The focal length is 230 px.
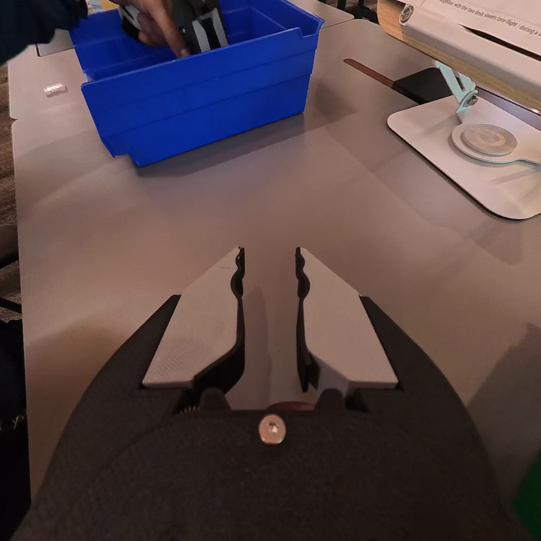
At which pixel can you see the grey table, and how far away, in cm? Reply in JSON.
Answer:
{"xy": [175, 219], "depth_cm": 27.0}

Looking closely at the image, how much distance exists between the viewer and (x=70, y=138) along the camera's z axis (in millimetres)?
360

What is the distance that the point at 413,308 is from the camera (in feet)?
0.678

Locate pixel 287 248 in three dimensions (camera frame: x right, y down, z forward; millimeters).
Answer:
(18, -23, 244)

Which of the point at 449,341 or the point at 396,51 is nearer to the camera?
the point at 449,341

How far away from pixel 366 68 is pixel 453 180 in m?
0.311

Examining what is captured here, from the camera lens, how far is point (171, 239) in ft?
0.842

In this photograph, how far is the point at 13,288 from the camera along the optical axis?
110.3cm

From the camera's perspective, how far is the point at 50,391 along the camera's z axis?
0.186 meters

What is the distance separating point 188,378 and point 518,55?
0.299m

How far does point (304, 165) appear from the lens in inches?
12.10

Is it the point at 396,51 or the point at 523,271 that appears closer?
the point at 523,271

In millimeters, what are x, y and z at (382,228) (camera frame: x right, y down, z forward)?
(122, -45, 251)

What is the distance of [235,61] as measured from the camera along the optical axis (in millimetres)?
263

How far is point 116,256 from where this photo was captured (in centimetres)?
24.8

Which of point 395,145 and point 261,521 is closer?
point 261,521

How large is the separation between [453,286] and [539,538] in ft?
0.526

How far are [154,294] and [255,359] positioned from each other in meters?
0.118
